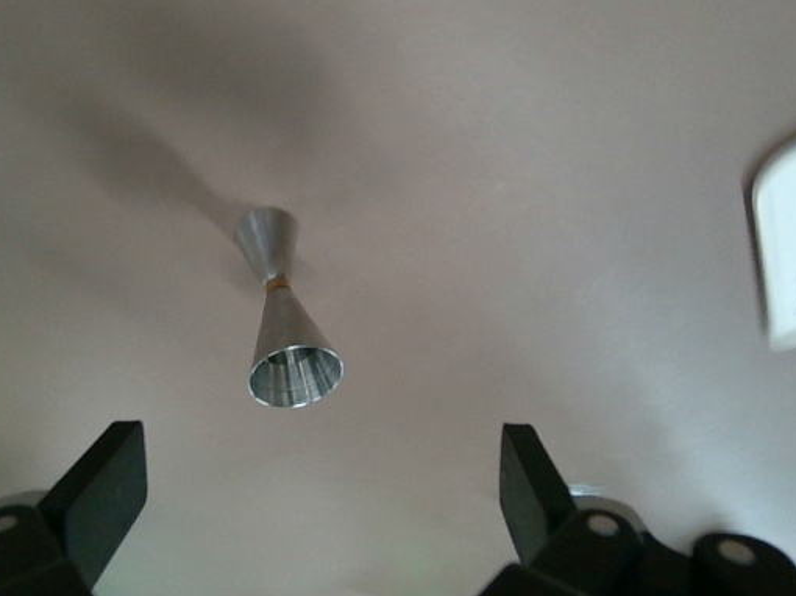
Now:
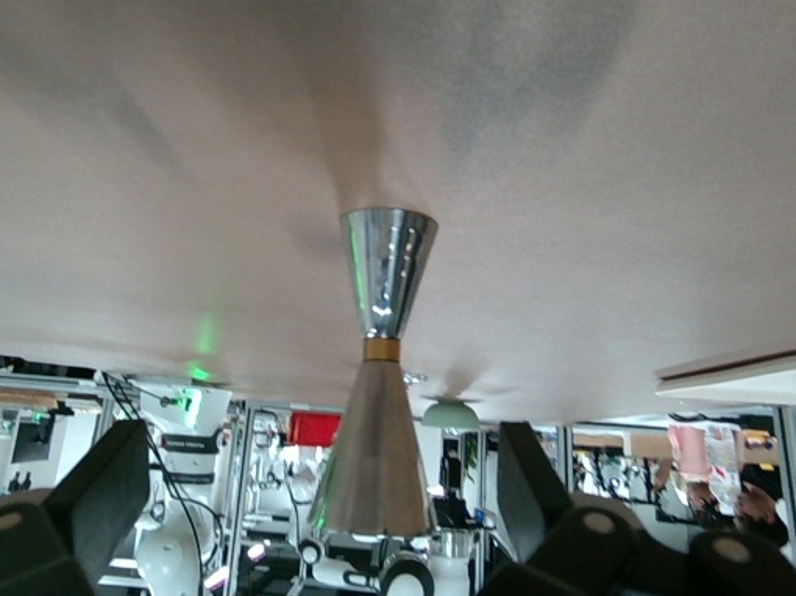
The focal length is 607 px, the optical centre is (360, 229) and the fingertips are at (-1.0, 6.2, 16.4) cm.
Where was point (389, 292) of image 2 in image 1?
[275, 251]
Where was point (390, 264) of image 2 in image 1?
[272, 232]
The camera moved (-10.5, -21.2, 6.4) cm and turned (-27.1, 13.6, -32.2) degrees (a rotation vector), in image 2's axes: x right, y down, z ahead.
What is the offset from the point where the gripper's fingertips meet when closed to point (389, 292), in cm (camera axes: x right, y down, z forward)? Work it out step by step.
In image 1: (275, 251)
Lens distortion: small
Without the rotation = (275, 251) rotated by (27.1, -13.6, 32.2) degrees = (197, -156)
Parallax in y = -156 − 292 = -448 px
Pixels from centre = -156 − 229 = -385 px
Depth = (focal length × move down − pixels from centre × move ahead) / parallax = (607 × (-21.2) − (-385) × 6.4) / (-448) = (-12868.4 − (-2464)) / (-448) = -10404.4 / (-448) = 23.2 cm
Right of the camera = (x − centre x) × depth / focal length = (389 − 360) × 23.2 / 607 = 1.1 cm
Down from the camera = (y − centre y) × depth / focal length = (292 − 229) × 23.2 / 607 = 2.4 cm
Offset = (right, down, depth) − fingertips = (1.1, 2.4, 23.2) − (-1.0, 6.2, 16.4) = (2.1, -3.8, 6.8) cm
Between the fingers? no
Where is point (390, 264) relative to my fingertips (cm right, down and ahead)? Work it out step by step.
In image 1: (272, 232)
Lens distortion: small
Without the rotation = (272, 232) rotated by (27.1, -13.6, 32.2) degrees = (204, -181)
Parallax in y = -181 − 264 = -445 px
Pixels from centre = -181 − 229 = -410 px
Depth = (focal length × move down − pixels from centre × move ahead) / parallax = (607 × (-21.2) − (-410) × 6.4) / (-445) = (-12868.4 − (-2624)) / (-445) = -10244.4 / (-445) = 23.0 cm
Right of the camera = (x − centre x) × depth / focal length = (390 − 360) × 23.0 / 607 = 1.1 cm
Down from the camera = (y − centre y) × depth / focal length = (264 − 229) × 23.0 / 607 = 1.3 cm
Offset = (right, down, depth) − fingertips = (1.1, 1.3, 23.0) − (-1.0, 6.2, 16.4) = (2.1, -4.9, 6.6) cm
Between the fingers? no
